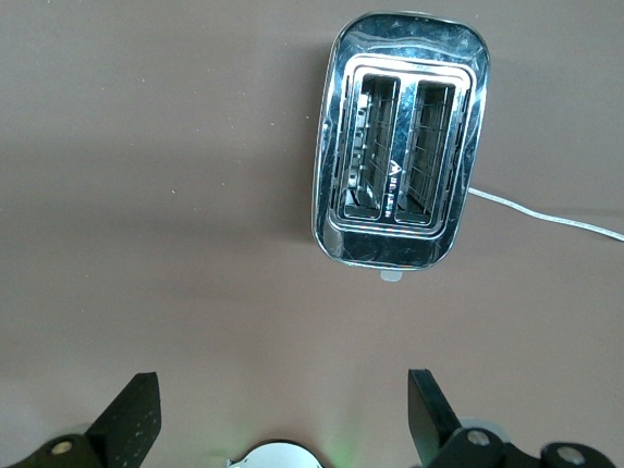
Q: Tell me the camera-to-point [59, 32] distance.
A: 53.8cm
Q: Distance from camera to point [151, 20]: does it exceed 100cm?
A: nope
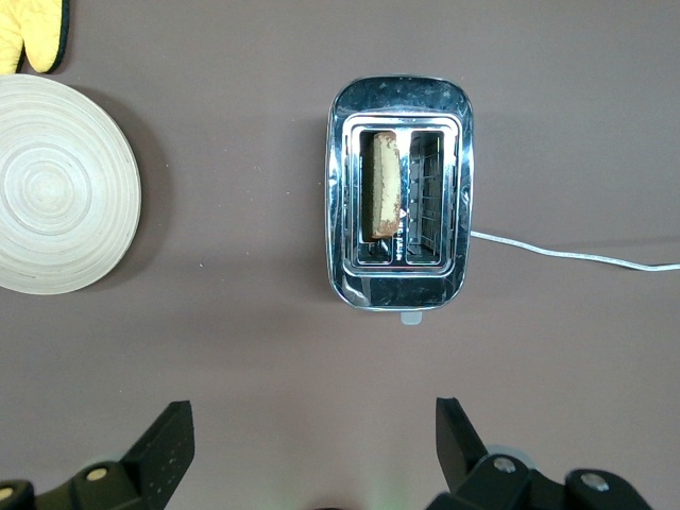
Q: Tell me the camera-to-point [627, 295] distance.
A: 62.9cm
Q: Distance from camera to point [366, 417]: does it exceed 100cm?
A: nope
